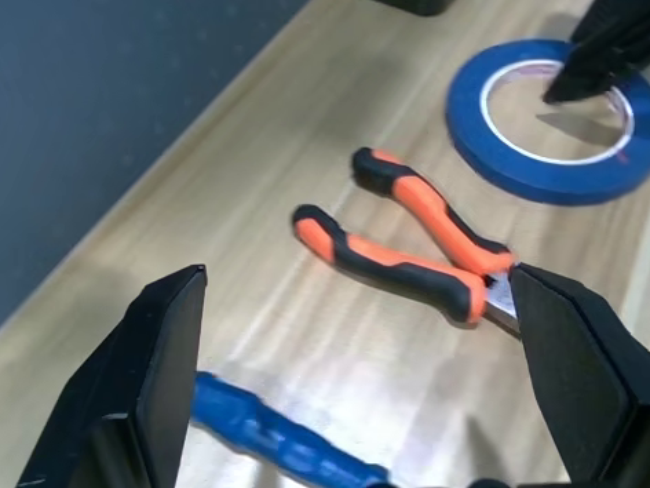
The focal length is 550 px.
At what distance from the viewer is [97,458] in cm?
7.7

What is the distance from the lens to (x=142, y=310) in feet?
0.332

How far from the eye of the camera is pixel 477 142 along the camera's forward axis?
0.305 metres

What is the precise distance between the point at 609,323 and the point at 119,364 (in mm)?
85

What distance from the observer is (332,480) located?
19.8cm

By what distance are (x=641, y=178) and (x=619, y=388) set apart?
245mm

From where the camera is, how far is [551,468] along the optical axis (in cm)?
20.6

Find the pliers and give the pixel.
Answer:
(424, 281)

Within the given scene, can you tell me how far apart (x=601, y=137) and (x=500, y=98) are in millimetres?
64

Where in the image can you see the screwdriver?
(274, 433)

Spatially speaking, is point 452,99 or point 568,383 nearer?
point 568,383

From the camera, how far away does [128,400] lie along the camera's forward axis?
81 millimetres

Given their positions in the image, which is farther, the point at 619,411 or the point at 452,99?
the point at 452,99

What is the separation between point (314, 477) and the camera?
0.659ft

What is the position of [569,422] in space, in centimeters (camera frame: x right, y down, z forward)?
(4.5, 3.3, 9.8)

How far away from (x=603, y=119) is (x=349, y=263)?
0.184m

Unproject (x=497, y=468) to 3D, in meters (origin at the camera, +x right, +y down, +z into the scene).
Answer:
(0.068, 0.088, 0.208)

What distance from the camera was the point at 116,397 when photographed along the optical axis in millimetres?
81
